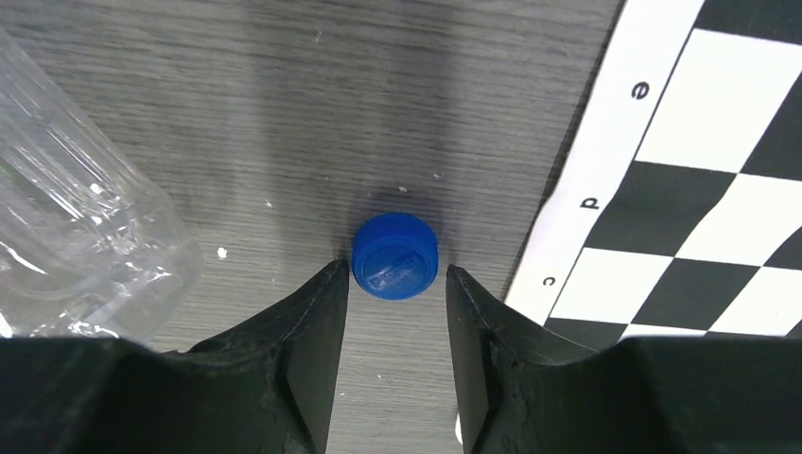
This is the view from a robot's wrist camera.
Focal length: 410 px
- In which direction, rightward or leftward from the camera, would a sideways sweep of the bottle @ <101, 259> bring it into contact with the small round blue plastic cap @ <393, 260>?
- rightward
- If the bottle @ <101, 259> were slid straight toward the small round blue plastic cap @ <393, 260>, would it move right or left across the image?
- right
